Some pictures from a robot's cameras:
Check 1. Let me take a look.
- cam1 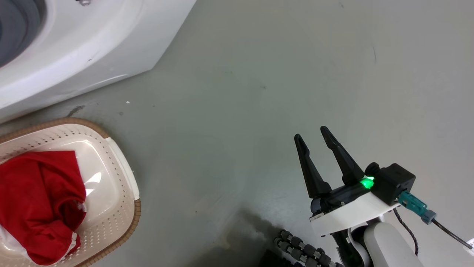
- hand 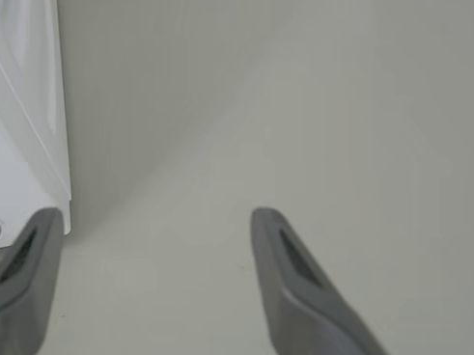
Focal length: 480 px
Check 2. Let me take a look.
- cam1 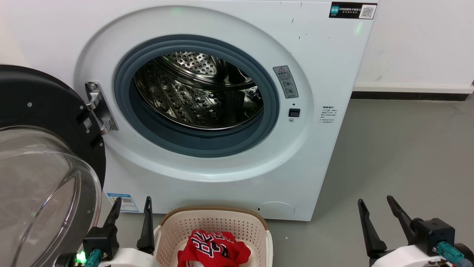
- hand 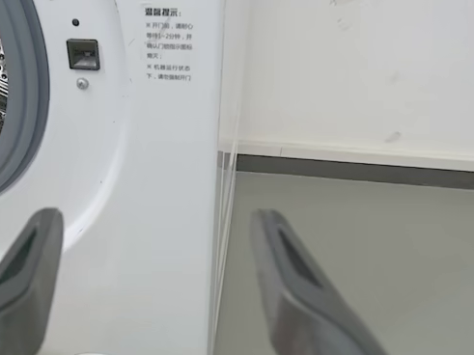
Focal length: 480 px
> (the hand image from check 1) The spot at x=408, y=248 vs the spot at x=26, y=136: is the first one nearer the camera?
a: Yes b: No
b
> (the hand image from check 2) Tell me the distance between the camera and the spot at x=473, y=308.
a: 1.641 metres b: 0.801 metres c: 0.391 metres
b
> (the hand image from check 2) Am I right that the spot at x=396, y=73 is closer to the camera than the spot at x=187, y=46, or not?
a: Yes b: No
b
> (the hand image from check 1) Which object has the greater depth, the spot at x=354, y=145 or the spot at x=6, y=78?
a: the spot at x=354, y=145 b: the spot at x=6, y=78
a
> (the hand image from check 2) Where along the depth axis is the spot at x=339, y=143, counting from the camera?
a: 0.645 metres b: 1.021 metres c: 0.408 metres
b
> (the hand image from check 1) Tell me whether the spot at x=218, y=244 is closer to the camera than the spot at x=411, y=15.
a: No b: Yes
b
